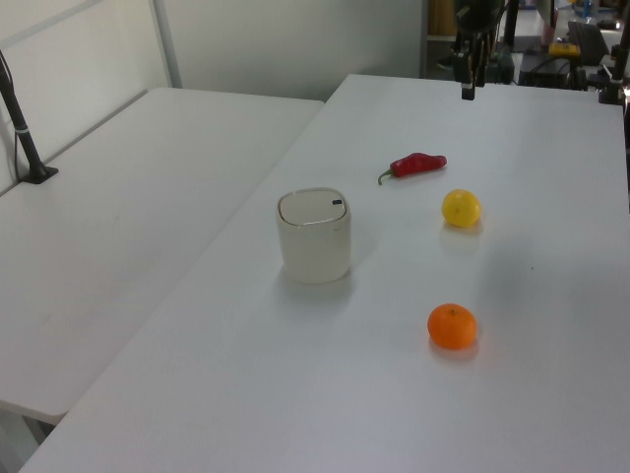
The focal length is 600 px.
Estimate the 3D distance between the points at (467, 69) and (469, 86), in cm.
5.3
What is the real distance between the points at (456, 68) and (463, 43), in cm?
3.9
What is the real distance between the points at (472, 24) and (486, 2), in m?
0.037
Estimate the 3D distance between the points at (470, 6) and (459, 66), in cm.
9.2
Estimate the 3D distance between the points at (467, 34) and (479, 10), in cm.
4.4
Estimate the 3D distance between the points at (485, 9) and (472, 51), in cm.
7.0
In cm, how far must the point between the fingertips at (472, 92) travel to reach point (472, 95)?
3.0
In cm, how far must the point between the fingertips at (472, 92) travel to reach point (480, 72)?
3.6
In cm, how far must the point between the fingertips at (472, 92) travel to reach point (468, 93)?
3.9
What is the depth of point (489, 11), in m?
0.929
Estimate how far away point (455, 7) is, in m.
0.951
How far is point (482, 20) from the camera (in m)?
0.936
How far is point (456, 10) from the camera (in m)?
0.951
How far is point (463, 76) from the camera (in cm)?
99.8
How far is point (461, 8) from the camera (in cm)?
93.8
